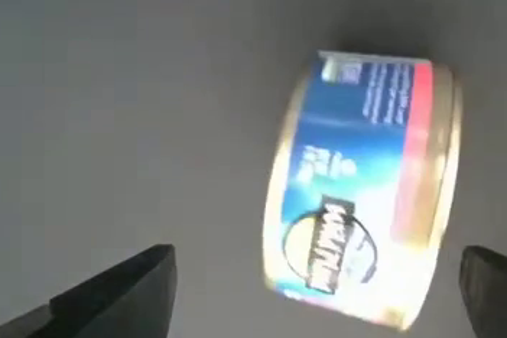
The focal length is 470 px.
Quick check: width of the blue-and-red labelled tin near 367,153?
about 0.046 metres
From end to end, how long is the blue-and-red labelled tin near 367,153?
about 0.073 metres
